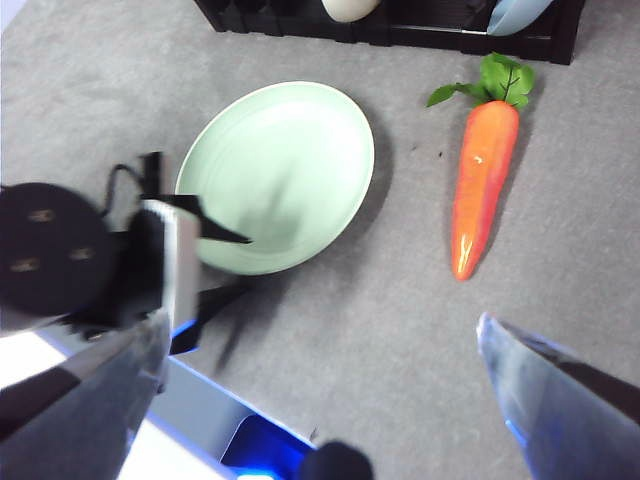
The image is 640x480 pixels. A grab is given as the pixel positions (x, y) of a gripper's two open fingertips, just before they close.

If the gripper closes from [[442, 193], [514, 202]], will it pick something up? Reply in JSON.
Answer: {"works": true}

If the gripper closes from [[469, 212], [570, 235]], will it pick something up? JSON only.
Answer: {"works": false, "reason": "finger_hits_object"}

